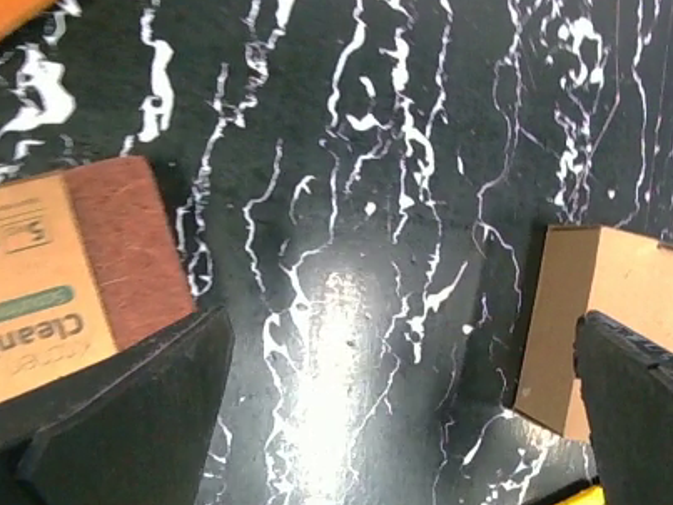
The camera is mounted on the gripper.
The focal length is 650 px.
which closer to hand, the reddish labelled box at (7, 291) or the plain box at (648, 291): The reddish labelled box.
